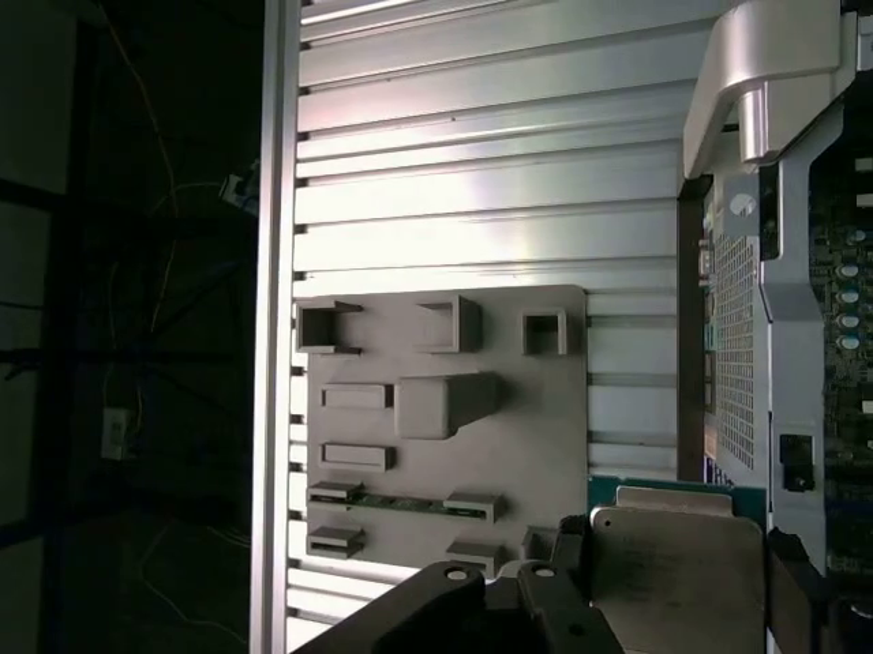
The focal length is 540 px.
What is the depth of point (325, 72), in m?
0.408
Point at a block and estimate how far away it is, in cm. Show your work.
Location: (434, 405)
Opposite edges: (444, 376), (448, 437)
Size in the image = √((448 - 444)² + (437 - 376)²) = 61 px
True size ≈ 2.7 cm
Distance from the camera = focal length · true size / size in the image = 540 · 2.7 / 61 = 23.9 cm
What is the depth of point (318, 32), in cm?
41.3
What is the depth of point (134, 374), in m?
1.484
